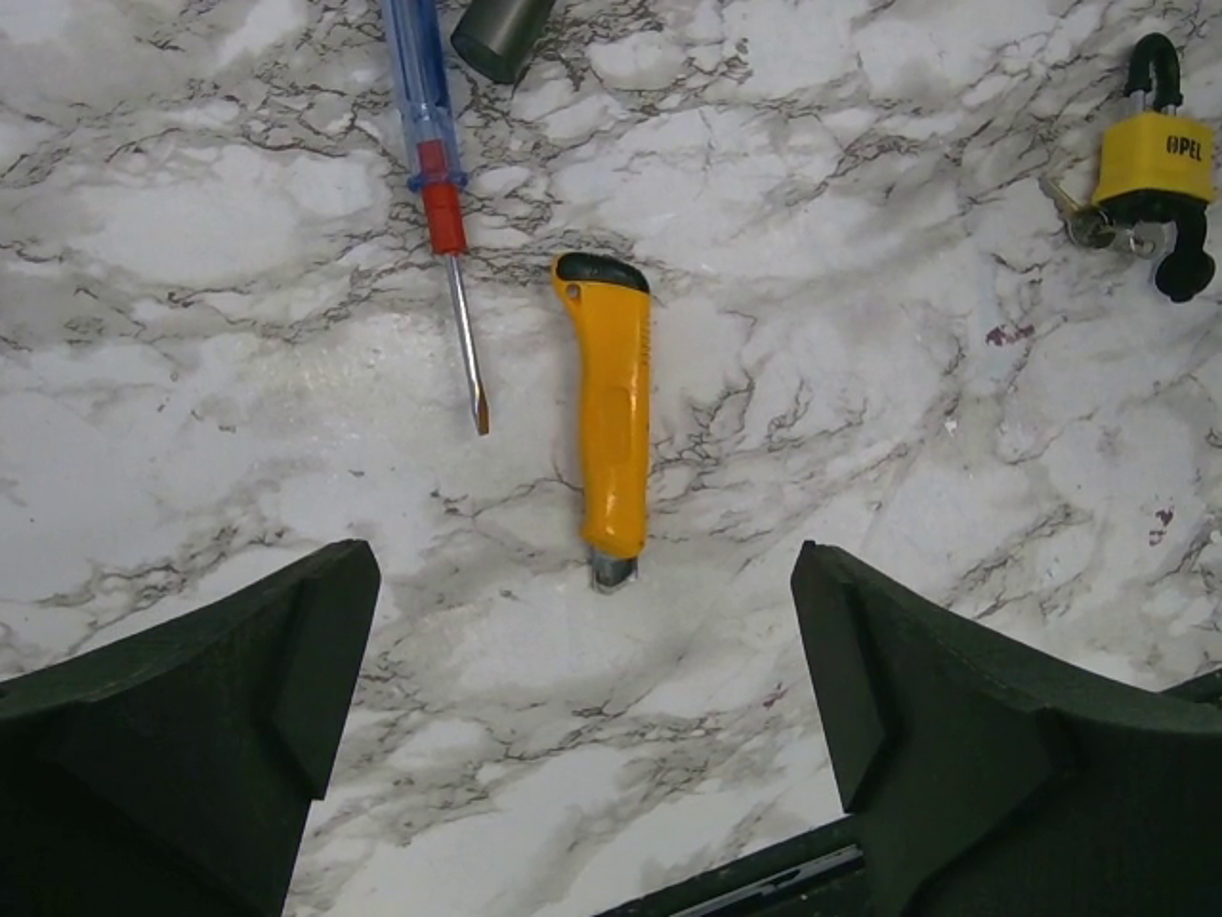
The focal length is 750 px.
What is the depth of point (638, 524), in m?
0.319
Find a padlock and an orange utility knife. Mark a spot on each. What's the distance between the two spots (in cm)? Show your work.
Padlock: at (1156, 167), depth ≈ 31.7 cm
Orange utility knife: at (604, 291), depth ≈ 29.6 cm
Gap in the image plane ≈ 24.4 cm
Depth gap = 31.7 - 29.6 = 2.1 cm
Total distance = sqrt(gap in the image plane^2 + depth gap^2) = sqrt(24.4^2 + 2.1^2) = 24.5 cm
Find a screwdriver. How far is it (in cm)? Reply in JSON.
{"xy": [430, 144], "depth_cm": 28.4}
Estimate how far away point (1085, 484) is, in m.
0.368
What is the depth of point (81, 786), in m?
0.070
